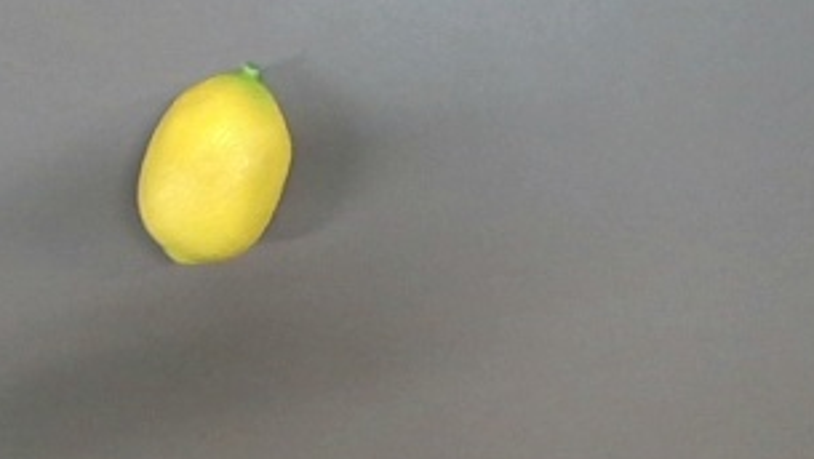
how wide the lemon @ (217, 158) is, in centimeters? The lemon @ (217, 158): about 7.2 centimeters.
